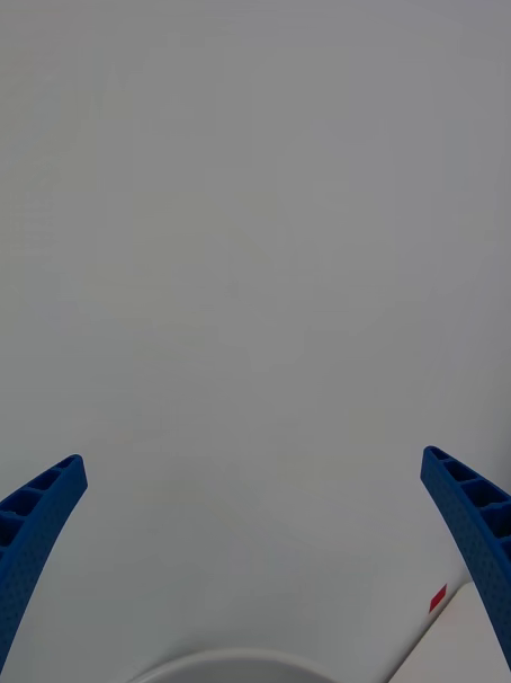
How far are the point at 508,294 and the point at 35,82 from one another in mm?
498

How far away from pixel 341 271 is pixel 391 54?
0.16 m

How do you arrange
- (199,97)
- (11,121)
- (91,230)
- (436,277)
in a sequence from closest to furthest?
(11,121) < (91,230) < (199,97) < (436,277)

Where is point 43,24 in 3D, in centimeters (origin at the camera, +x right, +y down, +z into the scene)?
(-8.4, -12.6, 17.4)

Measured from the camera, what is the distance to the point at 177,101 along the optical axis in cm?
21.7

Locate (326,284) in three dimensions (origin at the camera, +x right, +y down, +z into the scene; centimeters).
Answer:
(5.0, -4.0, 31.1)

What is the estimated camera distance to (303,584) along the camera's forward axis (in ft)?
1.14

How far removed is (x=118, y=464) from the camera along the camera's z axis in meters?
0.22

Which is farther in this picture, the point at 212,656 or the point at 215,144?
the point at 212,656

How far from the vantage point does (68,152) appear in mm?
187

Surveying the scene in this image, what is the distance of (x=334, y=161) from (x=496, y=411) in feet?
1.28

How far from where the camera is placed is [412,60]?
1.089ft

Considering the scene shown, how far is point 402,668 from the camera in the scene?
0.51 m

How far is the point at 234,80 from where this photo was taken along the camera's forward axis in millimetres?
238

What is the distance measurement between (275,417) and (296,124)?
18.6 centimetres

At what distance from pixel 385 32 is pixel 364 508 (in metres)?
0.38

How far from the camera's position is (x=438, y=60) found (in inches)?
13.92

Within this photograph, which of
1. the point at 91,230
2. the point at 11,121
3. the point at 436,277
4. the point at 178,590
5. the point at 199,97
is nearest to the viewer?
the point at 11,121

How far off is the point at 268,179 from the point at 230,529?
0.22 metres

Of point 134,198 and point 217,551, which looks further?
point 217,551

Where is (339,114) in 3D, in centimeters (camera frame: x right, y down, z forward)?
(5.6, -15.2, 29.3)

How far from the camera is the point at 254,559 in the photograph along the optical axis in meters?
0.30

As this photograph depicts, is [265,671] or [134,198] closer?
[134,198]
